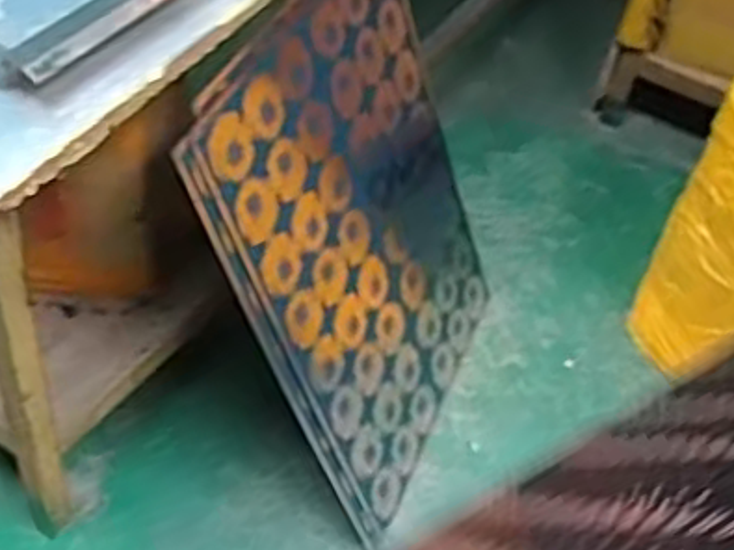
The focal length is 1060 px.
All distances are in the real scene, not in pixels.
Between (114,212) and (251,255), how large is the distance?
0.584 feet

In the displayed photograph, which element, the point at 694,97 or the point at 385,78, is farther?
the point at 694,97

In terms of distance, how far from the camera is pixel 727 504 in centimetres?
26.7

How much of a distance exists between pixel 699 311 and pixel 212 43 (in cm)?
64.6

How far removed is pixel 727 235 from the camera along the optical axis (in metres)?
1.096

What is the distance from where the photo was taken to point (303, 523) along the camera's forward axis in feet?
3.414

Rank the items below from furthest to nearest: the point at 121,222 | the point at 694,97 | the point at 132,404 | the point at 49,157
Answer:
the point at 694,97
the point at 132,404
the point at 121,222
the point at 49,157

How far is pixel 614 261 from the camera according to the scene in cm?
144.4

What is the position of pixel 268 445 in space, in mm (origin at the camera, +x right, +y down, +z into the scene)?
(-104, 177, 1082)

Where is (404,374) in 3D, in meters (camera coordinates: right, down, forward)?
(0.036, 0.104, 1.095)

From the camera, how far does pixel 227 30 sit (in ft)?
2.621

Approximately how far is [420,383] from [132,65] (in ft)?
1.684

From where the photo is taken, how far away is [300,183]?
0.912 metres

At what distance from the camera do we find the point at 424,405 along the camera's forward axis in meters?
1.135

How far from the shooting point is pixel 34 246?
3.279ft

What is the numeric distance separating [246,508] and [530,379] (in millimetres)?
366

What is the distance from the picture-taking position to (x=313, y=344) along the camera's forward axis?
0.947 m

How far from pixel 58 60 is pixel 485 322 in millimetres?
685

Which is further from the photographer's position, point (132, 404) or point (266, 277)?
point (132, 404)

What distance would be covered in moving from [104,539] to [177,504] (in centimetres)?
7.9

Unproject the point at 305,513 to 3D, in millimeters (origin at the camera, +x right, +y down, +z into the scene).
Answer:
(-63, 240, 1047)

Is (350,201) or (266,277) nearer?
(266,277)

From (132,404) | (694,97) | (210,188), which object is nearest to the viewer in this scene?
(210,188)
